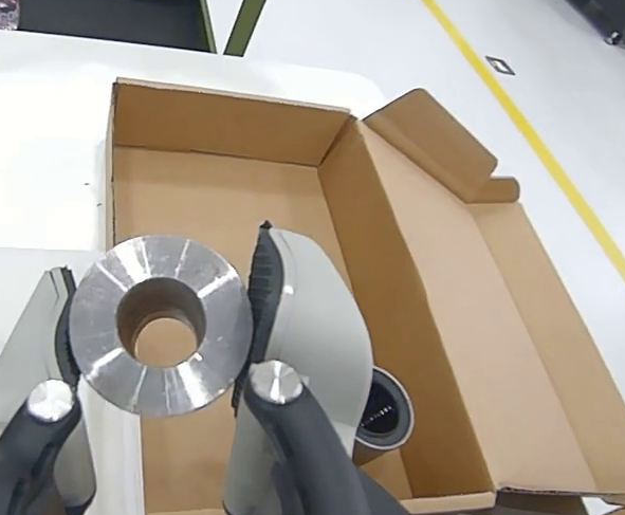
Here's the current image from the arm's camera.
1. Does point (219, 120) lie beyond 100 cm of the camera?
no
2. Report the depth value at point (611, 233).
approx. 201.1 cm
3. Could you estimate how far point (14, 99) is from the camera?
approx. 41.2 cm
4. Distance of point (171, 117) relative to point (554, 210)?
approx. 176.6 cm
